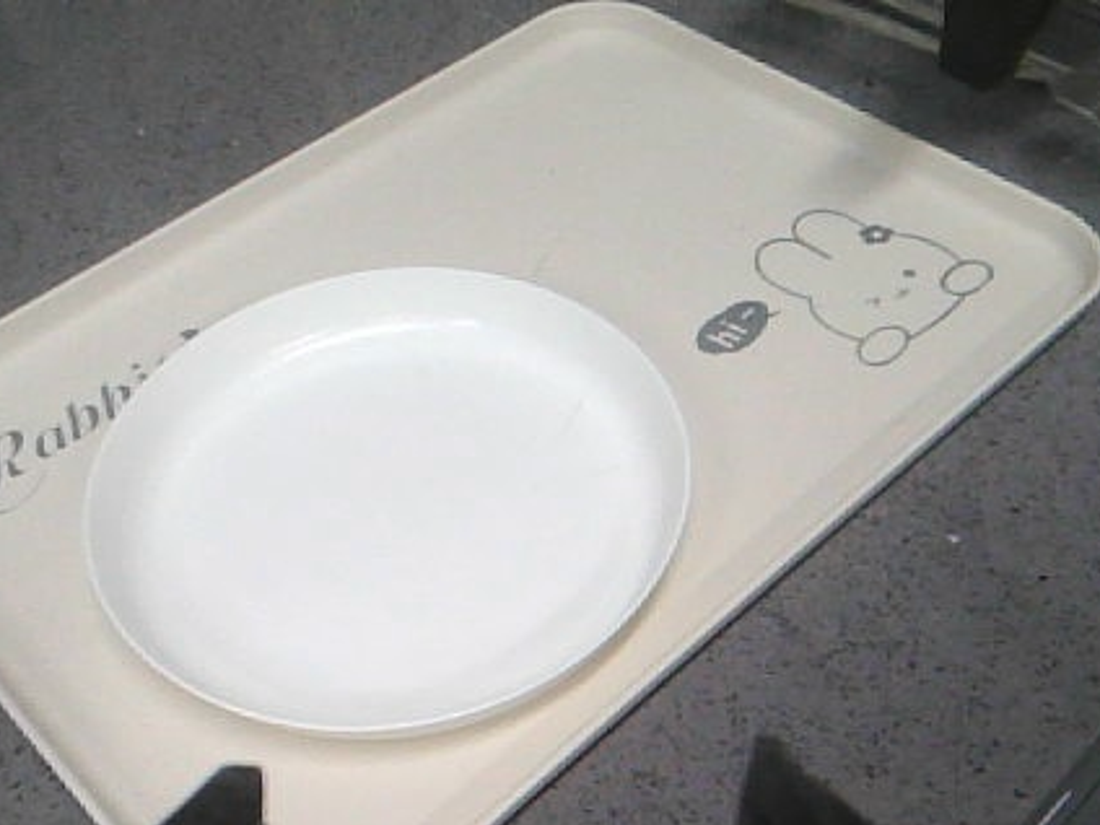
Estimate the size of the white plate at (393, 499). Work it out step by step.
Real size ≈ 18.2 cm
Edges: (86, 500), (686, 500)
Size in the image = 686 − 86 = 600 px
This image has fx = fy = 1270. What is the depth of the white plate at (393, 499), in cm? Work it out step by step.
Depth = focal length × real size / size in the image = 1270 × 18.2 / 600 = 38.5 cm
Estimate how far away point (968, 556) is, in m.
0.37
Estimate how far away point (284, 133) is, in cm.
53.3
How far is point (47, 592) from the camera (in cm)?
39.1
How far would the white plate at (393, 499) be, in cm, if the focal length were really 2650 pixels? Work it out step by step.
Depth = focal length × real size / size in the image = 2650 × 18.2 / 600 = 80.4 cm
